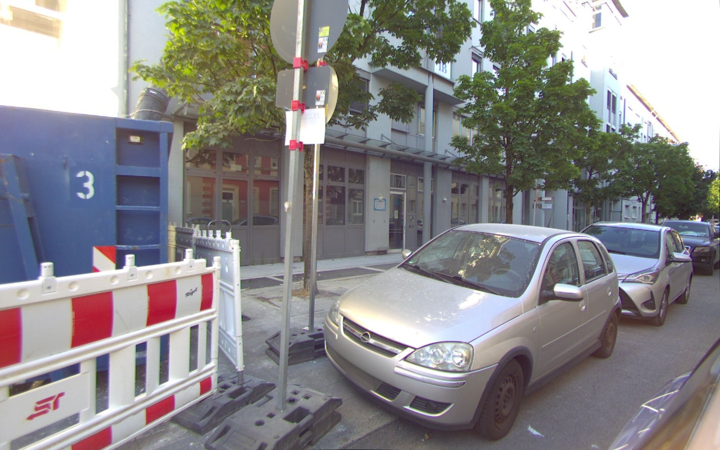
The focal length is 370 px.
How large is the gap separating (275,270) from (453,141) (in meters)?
6.98

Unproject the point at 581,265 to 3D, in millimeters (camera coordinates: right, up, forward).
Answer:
(2223, -424, 3654)

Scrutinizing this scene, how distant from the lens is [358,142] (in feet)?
36.0

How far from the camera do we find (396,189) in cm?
1412

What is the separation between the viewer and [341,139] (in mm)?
10584

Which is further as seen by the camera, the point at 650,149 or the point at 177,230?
the point at 650,149

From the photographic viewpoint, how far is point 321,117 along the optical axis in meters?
2.34

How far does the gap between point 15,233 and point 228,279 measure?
5173mm

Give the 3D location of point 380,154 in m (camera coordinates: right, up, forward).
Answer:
(0.89, 2.25, 13.22)

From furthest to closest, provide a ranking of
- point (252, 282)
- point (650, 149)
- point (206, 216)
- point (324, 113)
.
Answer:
point (650, 149) > point (206, 216) > point (252, 282) > point (324, 113)

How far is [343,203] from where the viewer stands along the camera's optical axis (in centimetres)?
1231

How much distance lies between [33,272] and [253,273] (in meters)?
6.23

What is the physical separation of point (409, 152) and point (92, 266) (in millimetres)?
11035

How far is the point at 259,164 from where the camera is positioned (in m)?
15.6

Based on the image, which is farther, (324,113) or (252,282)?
(252,282)

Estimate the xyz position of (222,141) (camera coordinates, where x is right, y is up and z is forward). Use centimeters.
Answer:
(-339, 194, 955)

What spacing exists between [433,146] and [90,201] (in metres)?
14.1

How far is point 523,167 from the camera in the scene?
9608mm

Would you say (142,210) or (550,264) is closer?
(142,210)

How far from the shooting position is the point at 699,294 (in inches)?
317

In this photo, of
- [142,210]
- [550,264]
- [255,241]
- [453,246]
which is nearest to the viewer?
[142,210]

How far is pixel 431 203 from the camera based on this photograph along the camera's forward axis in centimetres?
1687

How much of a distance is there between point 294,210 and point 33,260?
1.86 metres
